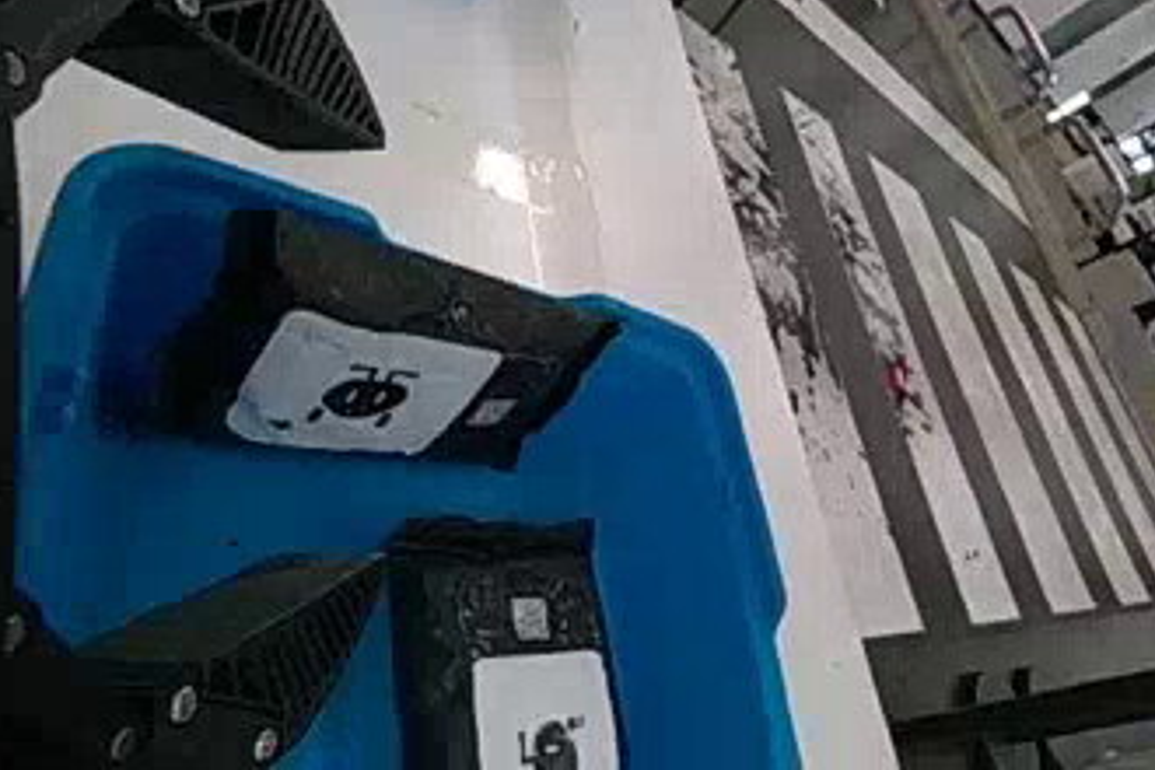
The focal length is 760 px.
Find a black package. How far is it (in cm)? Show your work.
Pixel: (498, 610)
Opposite edges: (398, 653), (604, 636)
Span in pixels = √((604 − 398)² + (653 − 636)²) = 207 px
Physical span ≈ 7.1 cm
Distance from the camera = focal length × physical span ÷ span in pixels = 760 × 7.1 ÷ 207 = 26.1 cm
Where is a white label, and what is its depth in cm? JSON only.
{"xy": [544, 708], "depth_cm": 24.3}
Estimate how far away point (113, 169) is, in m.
0.180
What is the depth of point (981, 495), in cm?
277.9
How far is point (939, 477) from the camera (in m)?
2.578
